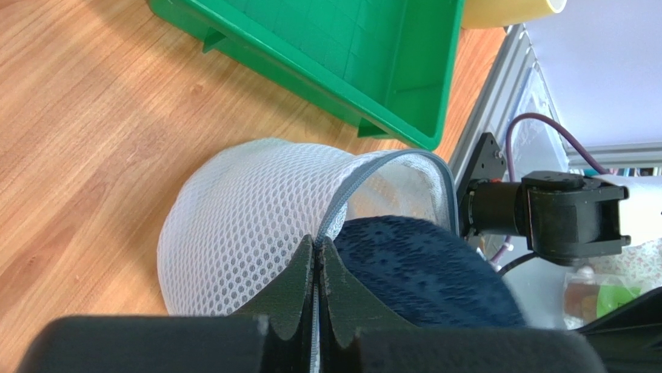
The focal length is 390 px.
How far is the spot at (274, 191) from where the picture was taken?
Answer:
17.4 cm.
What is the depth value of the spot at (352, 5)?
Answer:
35.1 cm.
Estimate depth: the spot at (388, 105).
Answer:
37.6 cm.
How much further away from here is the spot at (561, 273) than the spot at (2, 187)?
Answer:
54.0 cm.
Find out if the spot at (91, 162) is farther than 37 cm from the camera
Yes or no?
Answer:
No.
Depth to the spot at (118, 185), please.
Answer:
22.0 cm.
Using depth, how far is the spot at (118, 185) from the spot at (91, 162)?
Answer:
1.9 cm.
